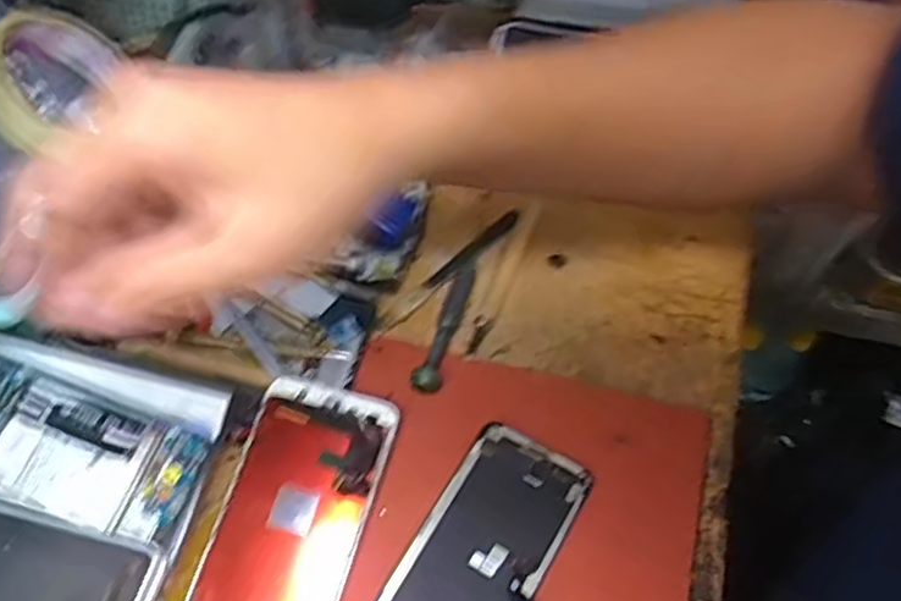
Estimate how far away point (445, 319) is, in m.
0.472
